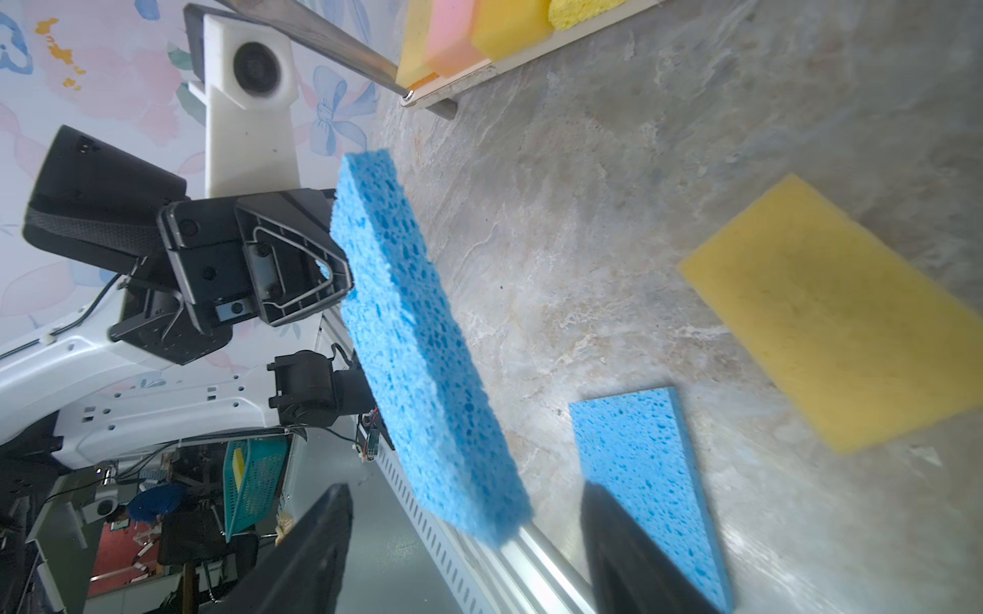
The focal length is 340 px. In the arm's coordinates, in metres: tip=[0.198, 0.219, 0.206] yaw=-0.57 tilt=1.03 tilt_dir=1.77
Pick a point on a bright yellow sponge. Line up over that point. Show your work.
Bright yellow sponge: pixel (513, 26)
Spot straight below the gripper: (490, 494)
Error right in the picture ≈ -0.056 m, after correcting for the viewing angle (in raw pixels, the point is right of the landing spot)
Error up in the picture ≈ 0.271 m
Picture right, in the arm's axes = (cos(yaw), sin(yaw)) = (cos(-0.57), sin(-0.57)) = (0.842, -0.540)
Picture up, in the arm's axes = (-sin(yaw), cos(yaw)) = (0.540, 0.842)
Move = error right × picture right + error up × picture up = -0.056 × (0.842, -0.540) + 0.271 × (0.540, 0.842) = (0.099, 0.258) m
Goal = tip + move = (0.198, 0.219) + (0.099, 0.258) = (0.297, 0.477) m
Distance to move = √(0.099² + 0.258²) = 0.276 m
Lined up before the move (within 0.02 m)? 0.276 ≥ 0.02, so no
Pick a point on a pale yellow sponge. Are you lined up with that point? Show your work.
Pale yellow sponge: pixel (414, 71)
Spot straight below the gripper: (490, 494)
Error right in the picture ≈ -0.193 m
Error up in the picture ≈ 0.334 m
Picture right, in the arm's axes = (cos(yaw), sin(yaw)) = (cos(-0.57), sin(-0.57)) = (0.842, -0.540)
Picture up, in the arm's axes = (-sin(yaw), cos(yaw)) = (0.540, 0.842)
Move = error right × picture right + error up × picture up = -0.193 × (0.842, -0.540) + 0.334 × (0.540, 0.842) = (0.018, 0.385) m
Goal = tip + move = (0.198, 0.219) + (0.018, 0.385) = (0.216, 0.604) m
Distance to move = √(0.018² + 0.385²) = 0.385 m
Lined up (within 0.02 m)? 0.385 ≥ 0.02, so no
